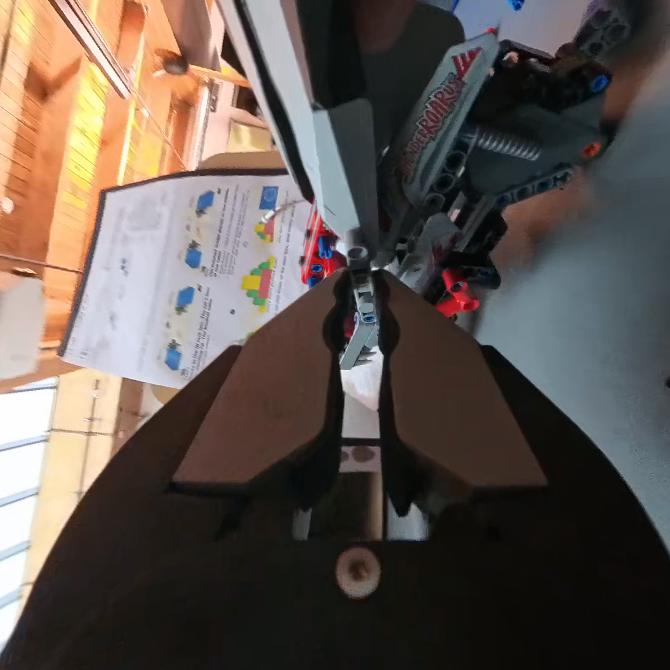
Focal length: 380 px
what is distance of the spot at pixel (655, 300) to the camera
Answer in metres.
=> It's 0.102m away.
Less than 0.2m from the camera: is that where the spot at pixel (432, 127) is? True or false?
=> True
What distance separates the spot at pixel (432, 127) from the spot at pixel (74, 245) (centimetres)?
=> Roughly 583.9cm in a straight line.
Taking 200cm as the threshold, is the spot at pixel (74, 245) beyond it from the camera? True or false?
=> True
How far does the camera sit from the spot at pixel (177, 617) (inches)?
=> Roughly 2.0in.
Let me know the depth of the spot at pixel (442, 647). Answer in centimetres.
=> It's 4.5cm away.
